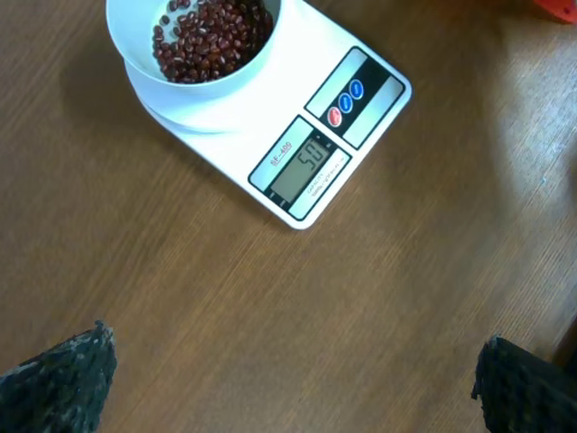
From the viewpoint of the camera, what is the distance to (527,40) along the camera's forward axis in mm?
327

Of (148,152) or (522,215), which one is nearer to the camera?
(522,215)

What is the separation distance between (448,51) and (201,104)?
216 mm

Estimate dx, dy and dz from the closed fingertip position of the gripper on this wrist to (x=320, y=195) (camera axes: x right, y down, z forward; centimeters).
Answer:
(2.3, -5.1, 21.6)

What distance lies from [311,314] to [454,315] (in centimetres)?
11.5

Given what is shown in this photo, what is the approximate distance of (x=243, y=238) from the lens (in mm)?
329

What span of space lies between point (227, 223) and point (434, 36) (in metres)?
0.241

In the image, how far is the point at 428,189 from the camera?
12.60 inches

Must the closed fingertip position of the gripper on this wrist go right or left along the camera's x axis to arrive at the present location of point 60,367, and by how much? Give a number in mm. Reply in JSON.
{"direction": "left", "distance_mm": 46}

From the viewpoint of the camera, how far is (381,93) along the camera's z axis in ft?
1.032

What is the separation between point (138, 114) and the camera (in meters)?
0.350

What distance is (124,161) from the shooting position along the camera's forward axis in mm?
346

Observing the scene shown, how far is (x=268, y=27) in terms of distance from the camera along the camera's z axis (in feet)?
0.965

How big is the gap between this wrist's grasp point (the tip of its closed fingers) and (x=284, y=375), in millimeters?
237

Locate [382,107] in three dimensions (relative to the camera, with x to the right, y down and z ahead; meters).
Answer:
(0.077, -0.088, 0.314)

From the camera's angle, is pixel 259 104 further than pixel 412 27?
No

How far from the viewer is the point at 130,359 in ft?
1.068

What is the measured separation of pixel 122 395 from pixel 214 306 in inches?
4.13

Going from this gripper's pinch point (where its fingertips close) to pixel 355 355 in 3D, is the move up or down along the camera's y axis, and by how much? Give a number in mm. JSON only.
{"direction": "down", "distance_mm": 77}

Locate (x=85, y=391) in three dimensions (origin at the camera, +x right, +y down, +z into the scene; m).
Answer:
(-0.043, 0.038, 0.085)

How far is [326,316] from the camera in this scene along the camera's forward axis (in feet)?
1.034

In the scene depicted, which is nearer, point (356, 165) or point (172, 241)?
point (356, 165)

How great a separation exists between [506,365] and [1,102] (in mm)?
440

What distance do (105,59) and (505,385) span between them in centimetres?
39.3

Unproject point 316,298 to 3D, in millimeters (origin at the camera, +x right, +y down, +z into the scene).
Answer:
(23, 67, 318)
